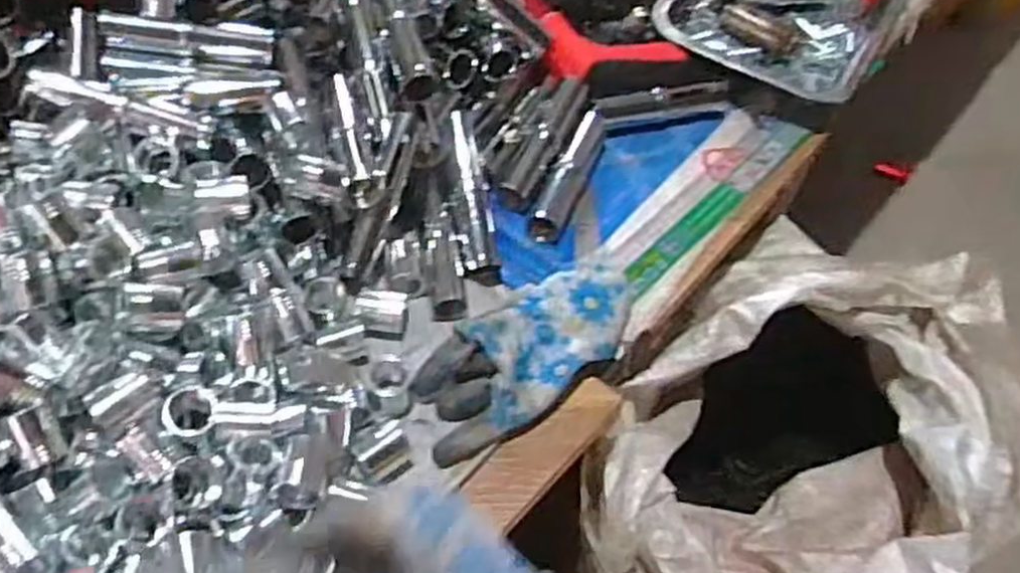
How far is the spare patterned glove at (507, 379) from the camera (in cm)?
53.5
